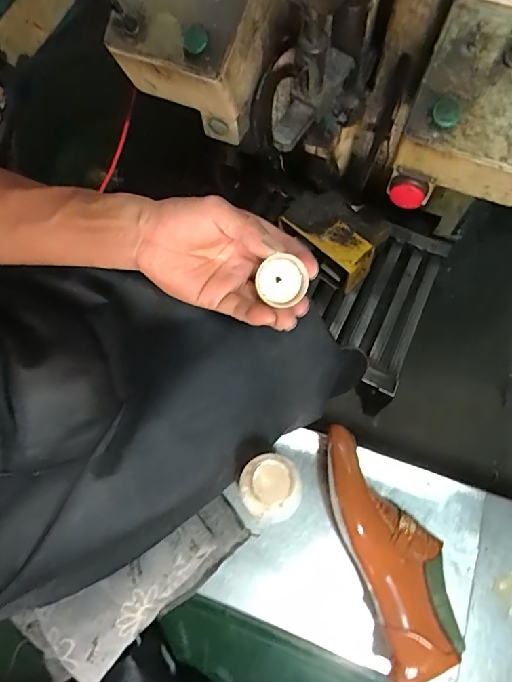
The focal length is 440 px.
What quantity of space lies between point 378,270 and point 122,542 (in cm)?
104.1

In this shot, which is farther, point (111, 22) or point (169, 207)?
point (111, 22)

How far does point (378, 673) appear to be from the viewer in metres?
0.518

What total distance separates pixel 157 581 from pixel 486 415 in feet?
4.012

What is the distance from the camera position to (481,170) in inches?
27.07

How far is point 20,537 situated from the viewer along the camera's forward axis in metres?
0.390

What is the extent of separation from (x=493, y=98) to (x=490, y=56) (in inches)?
2.68

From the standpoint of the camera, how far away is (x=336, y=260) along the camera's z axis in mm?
1015

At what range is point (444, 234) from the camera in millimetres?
1493

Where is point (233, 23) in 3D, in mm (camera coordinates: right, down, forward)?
(-36, -512, 695)

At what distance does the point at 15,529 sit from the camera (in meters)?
0.390

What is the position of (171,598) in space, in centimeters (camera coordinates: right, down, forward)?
(-9.3, 28.1, 50.2)

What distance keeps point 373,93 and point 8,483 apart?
111.2 centimetres

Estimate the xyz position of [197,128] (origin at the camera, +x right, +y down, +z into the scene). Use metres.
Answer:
(-0.158, -0.576, 1.181)

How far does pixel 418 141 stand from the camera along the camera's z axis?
69.5 centimetres

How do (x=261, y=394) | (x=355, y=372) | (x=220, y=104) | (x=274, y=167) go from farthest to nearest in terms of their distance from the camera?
1. (x=274, y=167)
2. (x=355, y=372)
3. (x=220, y=104)
4. (x=261, y=394)

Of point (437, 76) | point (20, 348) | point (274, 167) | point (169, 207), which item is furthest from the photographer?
point (274, 167)

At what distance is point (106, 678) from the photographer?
18.64 inches

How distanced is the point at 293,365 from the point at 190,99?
23.70 inches

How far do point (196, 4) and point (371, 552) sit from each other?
0.849 metres

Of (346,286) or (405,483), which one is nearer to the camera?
(405,483)

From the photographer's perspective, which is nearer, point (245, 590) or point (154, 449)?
point (154, 449)

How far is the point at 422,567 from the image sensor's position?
1.522 ft
